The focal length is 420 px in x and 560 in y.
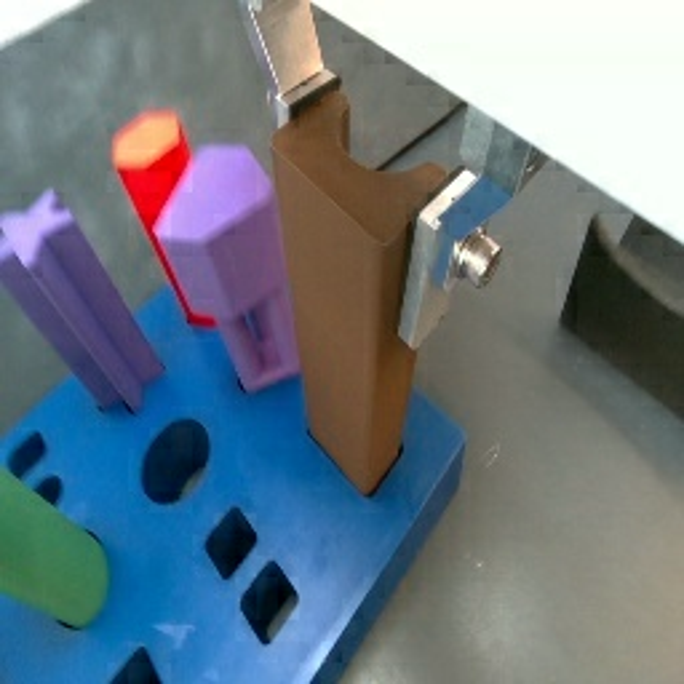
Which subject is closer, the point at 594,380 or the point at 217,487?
the point at 217,487

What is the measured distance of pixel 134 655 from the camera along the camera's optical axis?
0.667 feet

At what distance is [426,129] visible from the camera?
17.51 inches

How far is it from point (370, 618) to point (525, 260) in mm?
249

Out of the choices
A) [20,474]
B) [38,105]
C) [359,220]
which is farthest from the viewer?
[38,105]

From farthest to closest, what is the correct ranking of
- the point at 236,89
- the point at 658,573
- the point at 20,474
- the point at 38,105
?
the point at 236,89, the point at 38,105, the point at 20,474, the point at 658,573

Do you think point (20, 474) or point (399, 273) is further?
point (20, 474)

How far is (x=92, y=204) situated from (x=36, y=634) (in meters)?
0.24

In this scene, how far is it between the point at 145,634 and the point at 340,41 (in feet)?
1.32

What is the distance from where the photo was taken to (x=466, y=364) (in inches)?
12.15

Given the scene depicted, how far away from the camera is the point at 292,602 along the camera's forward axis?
0.25 metres

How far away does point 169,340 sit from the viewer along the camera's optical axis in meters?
0.29

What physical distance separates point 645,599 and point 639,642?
0.02 meters

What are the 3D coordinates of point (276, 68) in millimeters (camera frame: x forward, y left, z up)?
(127, 18, 64)

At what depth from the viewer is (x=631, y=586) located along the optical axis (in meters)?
0.23

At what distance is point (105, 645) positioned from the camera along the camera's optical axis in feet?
0.67

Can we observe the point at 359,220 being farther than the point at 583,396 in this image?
No

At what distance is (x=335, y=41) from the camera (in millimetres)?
407

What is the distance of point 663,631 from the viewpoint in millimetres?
214

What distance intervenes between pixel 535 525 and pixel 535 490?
1.7 centimetres

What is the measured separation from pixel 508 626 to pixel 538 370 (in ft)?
0.44

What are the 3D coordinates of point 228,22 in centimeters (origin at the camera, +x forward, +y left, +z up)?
(37.2, 9.5, 21.7)

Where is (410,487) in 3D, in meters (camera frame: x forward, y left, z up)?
(0.219, -0.040, -0.056)
